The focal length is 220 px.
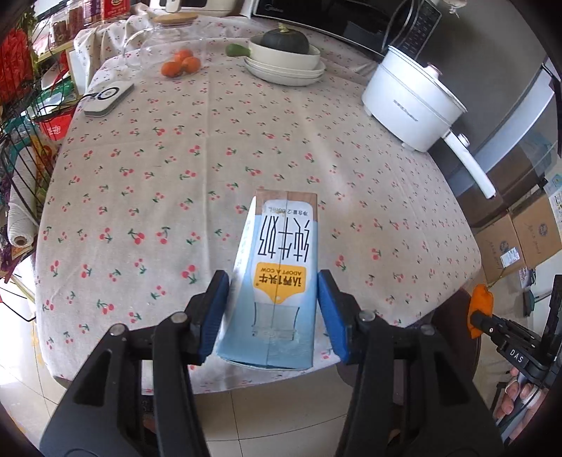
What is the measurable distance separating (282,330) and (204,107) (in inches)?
12.22

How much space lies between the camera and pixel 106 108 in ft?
0.731

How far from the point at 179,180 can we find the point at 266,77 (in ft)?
0.917

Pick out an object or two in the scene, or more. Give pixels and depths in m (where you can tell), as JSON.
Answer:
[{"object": "light-blue milk carton", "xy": [277, 277], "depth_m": 0.108}, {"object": "dark green squash", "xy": [286, 40], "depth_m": 0.304}, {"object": "counter", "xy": [210, 148], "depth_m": 0.248}, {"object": "glass jug", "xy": [164, 38]}]

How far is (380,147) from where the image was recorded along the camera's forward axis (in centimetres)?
35.2

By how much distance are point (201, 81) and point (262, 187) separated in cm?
25.7

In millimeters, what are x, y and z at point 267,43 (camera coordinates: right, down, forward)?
(-8, -344, 315)

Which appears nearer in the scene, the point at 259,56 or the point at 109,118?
the point at 109,118

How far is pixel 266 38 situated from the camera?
312 mm

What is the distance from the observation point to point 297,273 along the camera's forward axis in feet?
0.362

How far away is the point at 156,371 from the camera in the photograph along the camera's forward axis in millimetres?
45

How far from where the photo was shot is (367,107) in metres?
0.403

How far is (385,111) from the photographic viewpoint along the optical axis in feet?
1.205

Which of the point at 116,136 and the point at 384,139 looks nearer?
the point at 116,136

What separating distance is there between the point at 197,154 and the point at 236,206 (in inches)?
3.33

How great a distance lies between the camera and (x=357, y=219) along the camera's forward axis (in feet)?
0.795

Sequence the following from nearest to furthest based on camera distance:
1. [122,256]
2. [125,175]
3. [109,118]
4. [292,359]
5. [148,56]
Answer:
[292,359], [122,256], [125,175], [109,118], [148,56]

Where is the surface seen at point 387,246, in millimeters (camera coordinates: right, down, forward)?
(138, 30, 231)
